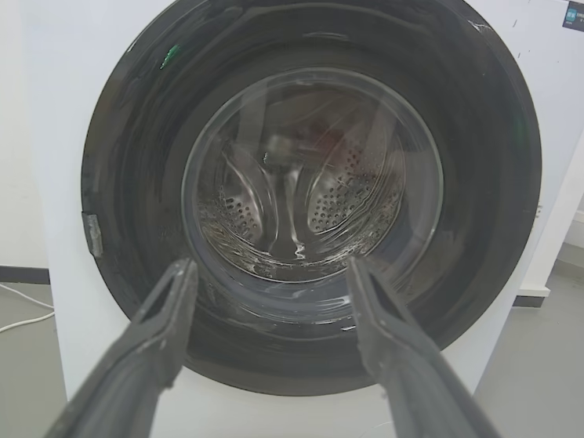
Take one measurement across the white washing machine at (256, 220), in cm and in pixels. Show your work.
Physical span ≈ 55.2 cm
Edges: (45, 220), (538, 220)
Span in the image = 538 - 45 = 493 px
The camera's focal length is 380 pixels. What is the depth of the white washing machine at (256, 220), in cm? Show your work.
Depth = focal length · physical span / span in the image = 380 · 55.2 / 493 = 42.5 cm
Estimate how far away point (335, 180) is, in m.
0.481
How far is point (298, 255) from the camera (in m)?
0.526
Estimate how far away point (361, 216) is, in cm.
50.6
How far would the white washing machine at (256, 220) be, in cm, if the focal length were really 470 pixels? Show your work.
Depth = focal length · physical span / span in the image = 470 · 55.2 / 493 = 52.6 cm
